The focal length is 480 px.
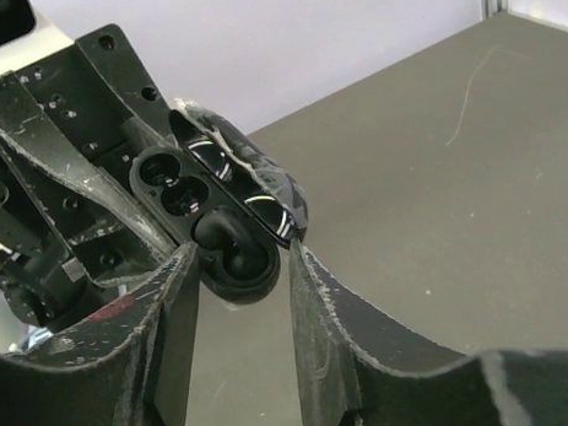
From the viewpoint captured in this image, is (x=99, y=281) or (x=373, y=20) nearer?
(x=99, y=281)

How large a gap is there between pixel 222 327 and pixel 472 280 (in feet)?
0.809

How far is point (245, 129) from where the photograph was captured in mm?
809

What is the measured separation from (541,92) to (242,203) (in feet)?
1.960

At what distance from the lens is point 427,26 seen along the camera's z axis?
2.720 feet

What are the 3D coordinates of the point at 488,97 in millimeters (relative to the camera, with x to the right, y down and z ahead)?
(272, -154, 645)

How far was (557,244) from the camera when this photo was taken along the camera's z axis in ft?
1.487

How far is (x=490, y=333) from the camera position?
0.411 metres

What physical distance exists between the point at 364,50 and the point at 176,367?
30.93 inches

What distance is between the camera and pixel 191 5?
2.194 ft

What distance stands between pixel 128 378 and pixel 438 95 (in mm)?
688

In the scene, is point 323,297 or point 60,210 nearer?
point 323,297

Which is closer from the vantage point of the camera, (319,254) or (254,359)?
(254,359)

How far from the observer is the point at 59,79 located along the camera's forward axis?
210 millimetres

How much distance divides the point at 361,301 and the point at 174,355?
0.042 metres

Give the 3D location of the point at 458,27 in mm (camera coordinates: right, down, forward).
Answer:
(310, -331, 855)

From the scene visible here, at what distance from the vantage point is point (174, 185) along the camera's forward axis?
0.162m

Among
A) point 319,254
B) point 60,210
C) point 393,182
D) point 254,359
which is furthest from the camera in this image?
point 393,182

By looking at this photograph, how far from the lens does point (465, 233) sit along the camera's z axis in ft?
1.618

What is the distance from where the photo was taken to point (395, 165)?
0.602 meters

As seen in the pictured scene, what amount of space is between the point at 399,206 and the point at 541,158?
6.37 inches

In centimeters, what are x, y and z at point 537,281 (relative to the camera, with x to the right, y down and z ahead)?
(22.1, 5.9, 43.3)

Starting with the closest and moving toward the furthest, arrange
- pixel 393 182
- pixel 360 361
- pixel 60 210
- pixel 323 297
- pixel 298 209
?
pixel 360 361
pixel 323 297
pixel 298 209
pixel 60 210
pixel 393 182
